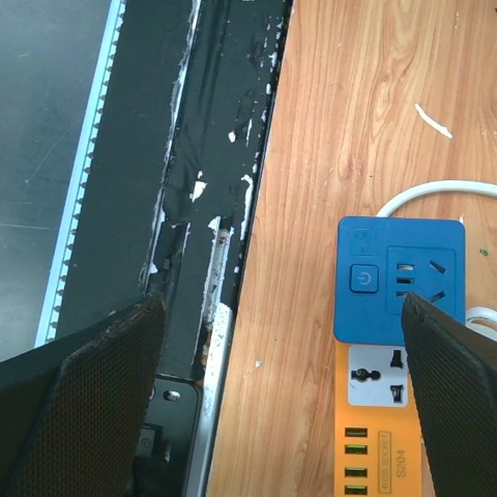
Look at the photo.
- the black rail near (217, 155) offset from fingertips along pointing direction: 16.7 cm
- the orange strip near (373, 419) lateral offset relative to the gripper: 4.7 cm to the right
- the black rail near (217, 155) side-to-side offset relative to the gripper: 5.2 cm to the left
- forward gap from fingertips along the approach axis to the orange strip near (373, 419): 0.6 cm
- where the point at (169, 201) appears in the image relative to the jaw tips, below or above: above
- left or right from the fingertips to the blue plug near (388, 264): right
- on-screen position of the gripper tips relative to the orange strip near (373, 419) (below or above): above
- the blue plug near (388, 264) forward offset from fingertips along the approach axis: 4.4 cm
